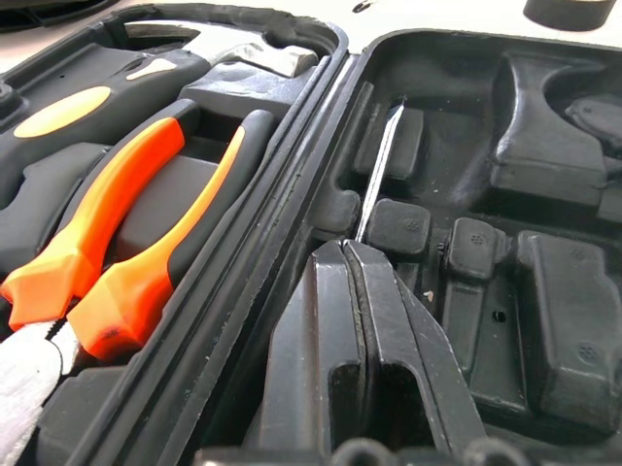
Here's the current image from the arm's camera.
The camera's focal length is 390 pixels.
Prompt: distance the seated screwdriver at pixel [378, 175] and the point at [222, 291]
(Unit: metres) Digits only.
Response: 0.068

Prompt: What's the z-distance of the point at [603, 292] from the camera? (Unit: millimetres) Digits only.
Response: 93

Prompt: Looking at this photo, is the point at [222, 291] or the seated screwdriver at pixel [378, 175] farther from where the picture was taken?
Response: seated screwdriver at pixel [378, 175]

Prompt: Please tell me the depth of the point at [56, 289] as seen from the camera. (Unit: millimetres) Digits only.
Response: 95

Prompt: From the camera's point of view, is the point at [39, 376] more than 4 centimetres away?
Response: yes

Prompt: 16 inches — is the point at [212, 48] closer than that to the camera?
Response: yes

